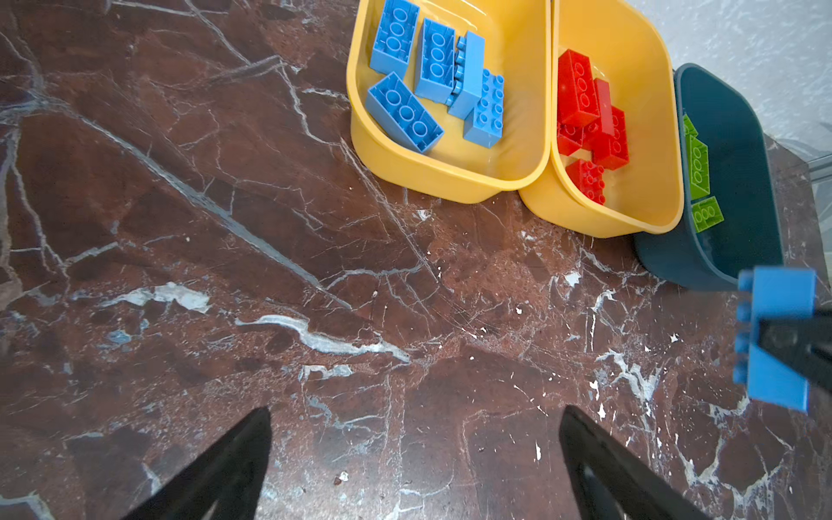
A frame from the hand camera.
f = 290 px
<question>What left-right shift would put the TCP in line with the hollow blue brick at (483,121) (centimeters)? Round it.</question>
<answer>right: 7 centimeters</answer>
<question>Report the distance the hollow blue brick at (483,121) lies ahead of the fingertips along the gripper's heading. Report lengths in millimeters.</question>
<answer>about 230 millimeters</answer>
